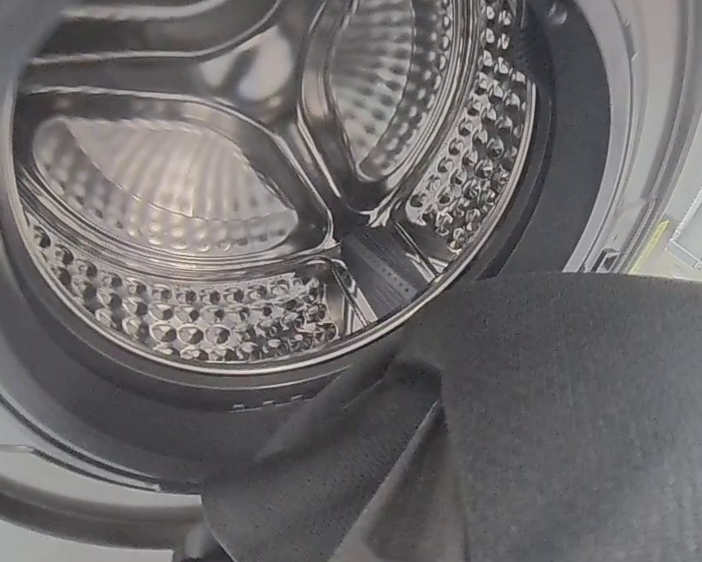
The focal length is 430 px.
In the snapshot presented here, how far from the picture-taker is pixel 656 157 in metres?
0.22

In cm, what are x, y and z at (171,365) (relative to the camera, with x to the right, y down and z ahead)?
(-11.2, 5.5, 27.4)

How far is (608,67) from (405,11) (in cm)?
31.7

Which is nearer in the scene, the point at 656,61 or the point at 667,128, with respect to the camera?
the point at 656,61

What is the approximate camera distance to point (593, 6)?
0.12m

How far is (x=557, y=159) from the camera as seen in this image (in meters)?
0.23

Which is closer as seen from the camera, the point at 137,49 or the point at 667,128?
the point at 667,128

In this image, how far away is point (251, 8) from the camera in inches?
12.98

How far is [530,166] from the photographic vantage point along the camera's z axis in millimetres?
262

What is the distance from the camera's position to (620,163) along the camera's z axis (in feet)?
0.67

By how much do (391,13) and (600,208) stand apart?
31.5 centimetres

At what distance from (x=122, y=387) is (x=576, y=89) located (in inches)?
11.42

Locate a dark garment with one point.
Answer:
(673, 463)

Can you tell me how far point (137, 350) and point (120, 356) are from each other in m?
0.02

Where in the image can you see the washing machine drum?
(226,153)

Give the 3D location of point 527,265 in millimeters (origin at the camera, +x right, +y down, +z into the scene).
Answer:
(121, -8, 282)

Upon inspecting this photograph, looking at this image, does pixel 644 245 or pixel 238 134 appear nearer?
pixel 644 245

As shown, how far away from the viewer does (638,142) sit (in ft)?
0.68

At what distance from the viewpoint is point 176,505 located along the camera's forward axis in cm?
23.9
